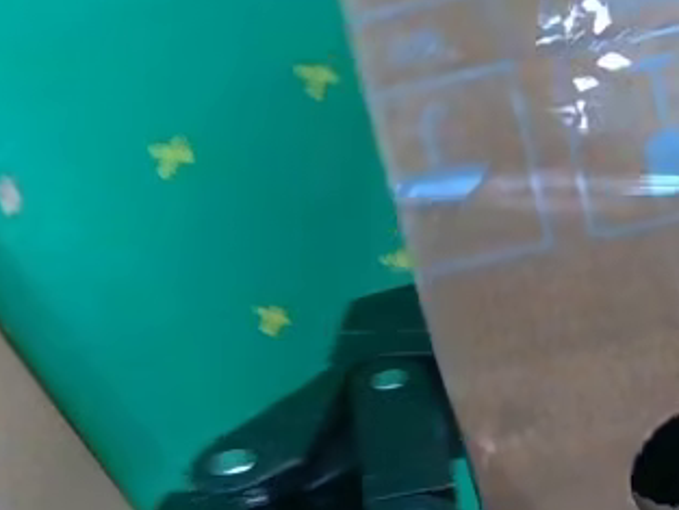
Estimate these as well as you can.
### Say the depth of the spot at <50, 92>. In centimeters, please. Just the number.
34.9

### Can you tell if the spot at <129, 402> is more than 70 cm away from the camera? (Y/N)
N.

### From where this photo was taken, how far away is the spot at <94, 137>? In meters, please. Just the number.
0.355

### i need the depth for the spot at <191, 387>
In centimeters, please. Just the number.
39.6

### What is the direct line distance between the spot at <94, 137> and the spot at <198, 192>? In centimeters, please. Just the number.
3.9

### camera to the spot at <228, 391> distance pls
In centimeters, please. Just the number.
39.6

